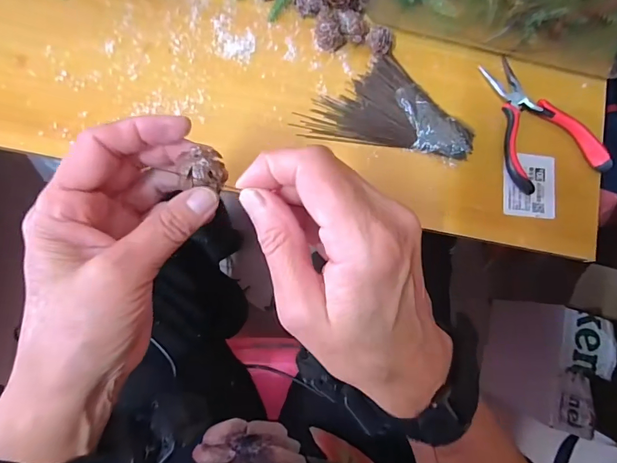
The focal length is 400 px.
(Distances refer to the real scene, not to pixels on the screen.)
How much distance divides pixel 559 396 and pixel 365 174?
493 millimetres

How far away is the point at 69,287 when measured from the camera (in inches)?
6.95

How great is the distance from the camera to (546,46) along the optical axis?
361 millimetres

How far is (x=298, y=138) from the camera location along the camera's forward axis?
359mm

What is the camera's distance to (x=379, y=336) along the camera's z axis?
168 millimetres

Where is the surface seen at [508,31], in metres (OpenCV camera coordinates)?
(0.187, -0.188, 0.358)

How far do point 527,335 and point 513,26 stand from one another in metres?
0.518

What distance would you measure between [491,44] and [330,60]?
15.6 centimetres

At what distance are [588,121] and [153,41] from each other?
0.417m

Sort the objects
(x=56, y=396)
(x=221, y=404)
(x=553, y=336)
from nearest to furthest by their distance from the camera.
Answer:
(x=56, y=396)
(x=221, y=404)
(x=553, y=336)

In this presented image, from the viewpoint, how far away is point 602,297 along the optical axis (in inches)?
24.03

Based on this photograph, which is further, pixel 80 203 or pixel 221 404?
pixel 221 404

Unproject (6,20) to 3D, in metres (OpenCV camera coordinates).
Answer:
(-0.263, -0.185, 0.357)

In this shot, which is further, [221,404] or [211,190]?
[221,404]

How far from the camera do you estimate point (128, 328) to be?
7.41 inches

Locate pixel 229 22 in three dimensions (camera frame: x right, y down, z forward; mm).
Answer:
(-73, -194, 366)

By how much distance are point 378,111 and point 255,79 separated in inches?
4.53

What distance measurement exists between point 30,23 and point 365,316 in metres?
0.395

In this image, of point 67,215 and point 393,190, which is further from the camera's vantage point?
point 393,190

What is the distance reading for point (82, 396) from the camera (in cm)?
18.9

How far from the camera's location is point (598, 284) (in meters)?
0.601

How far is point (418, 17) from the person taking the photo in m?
0.357

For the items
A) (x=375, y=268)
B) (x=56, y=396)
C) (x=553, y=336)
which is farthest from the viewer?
(x=553, y=336)
